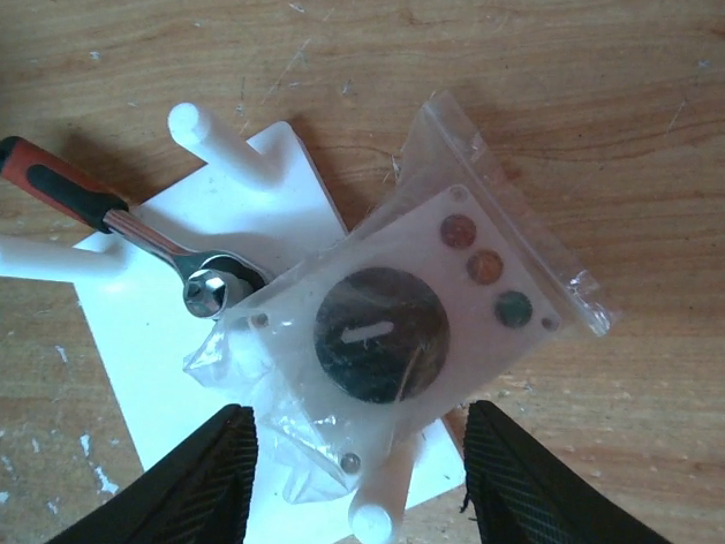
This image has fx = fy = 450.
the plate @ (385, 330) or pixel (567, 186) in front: plate @ (385, 330)
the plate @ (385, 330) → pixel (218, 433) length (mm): 51
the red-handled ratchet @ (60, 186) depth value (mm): 186
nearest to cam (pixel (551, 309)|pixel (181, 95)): pixel (551, 309)
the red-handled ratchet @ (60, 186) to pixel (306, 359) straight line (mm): 140
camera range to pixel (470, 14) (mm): 192
